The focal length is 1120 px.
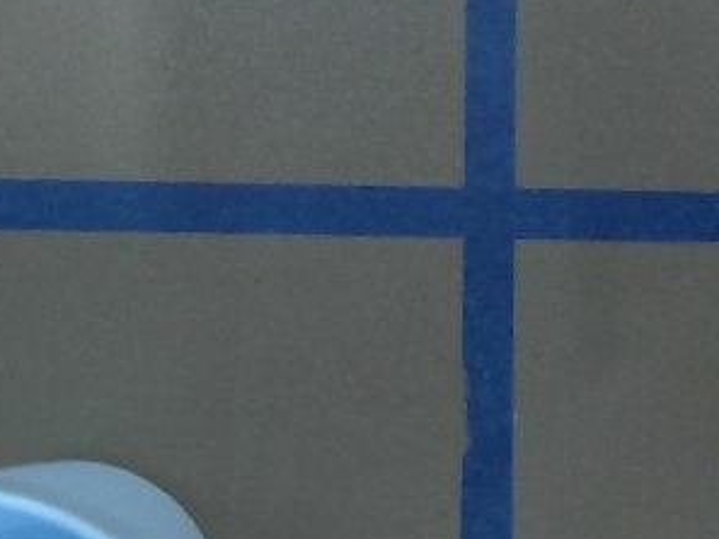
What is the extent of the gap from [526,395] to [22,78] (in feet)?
0.383

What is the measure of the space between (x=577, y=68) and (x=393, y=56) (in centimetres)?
3.6

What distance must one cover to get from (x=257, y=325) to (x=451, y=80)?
0.201 ft

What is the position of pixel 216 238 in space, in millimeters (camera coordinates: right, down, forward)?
(-28, -6, 218)

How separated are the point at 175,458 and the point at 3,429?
0.034m

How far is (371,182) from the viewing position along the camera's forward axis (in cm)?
21.9

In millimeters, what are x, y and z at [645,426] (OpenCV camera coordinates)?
(55, 30, 223)

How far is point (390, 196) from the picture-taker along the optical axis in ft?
0.720

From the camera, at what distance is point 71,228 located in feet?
0.711

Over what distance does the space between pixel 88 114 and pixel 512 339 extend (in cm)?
9.4

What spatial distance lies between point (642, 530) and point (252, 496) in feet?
0.245

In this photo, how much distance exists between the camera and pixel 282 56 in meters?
0.218

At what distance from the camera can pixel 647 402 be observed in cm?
22.3

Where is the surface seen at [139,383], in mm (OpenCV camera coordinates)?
(-43, 22, 218)

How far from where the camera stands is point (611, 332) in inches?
8.75

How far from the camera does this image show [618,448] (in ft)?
0.732

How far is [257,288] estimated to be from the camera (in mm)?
219

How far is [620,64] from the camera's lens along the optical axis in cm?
22.1
